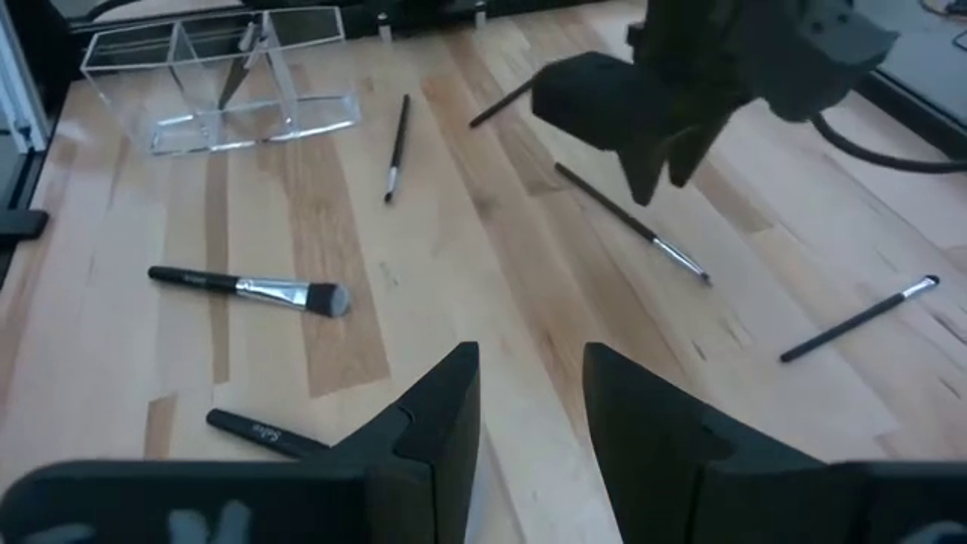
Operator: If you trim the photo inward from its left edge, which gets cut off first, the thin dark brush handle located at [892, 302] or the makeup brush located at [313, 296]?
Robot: the makeup brush
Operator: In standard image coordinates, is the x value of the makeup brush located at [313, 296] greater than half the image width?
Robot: no
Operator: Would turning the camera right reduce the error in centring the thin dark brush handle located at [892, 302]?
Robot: yes
